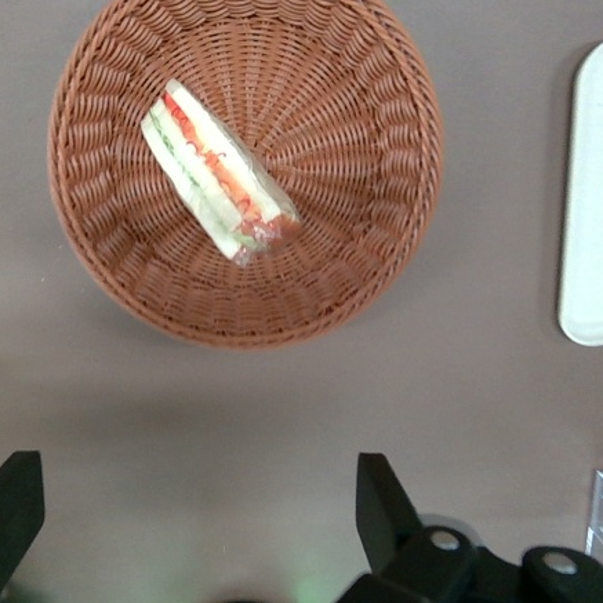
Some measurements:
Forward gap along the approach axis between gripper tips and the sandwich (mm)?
214
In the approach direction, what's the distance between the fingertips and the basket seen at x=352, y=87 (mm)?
290
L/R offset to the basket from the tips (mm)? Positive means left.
-100
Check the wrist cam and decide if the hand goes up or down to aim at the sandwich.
up
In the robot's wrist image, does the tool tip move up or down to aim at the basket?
up
